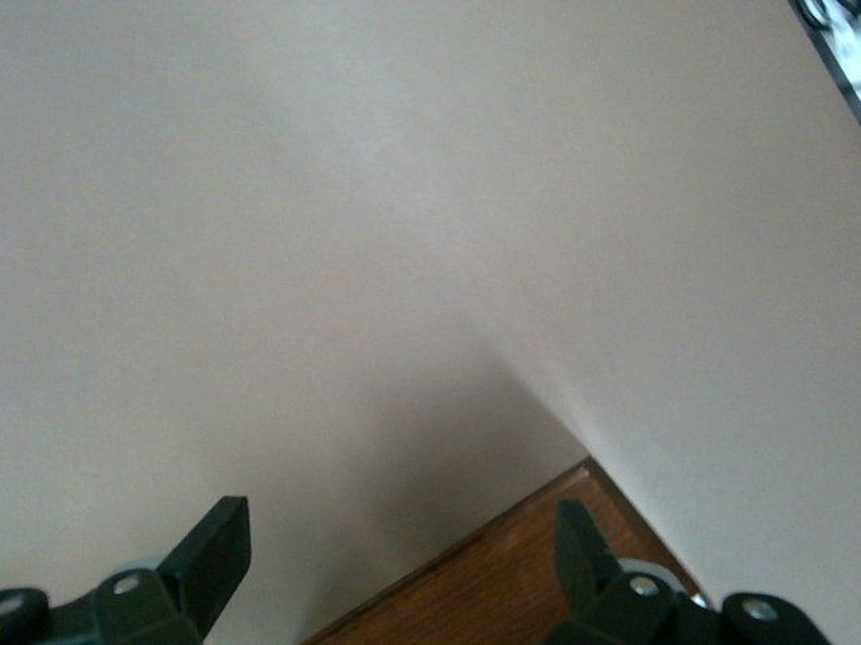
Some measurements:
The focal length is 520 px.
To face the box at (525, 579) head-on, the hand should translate 0.076 m right and 0.141 m down.
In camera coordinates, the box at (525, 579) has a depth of 0.380 m.
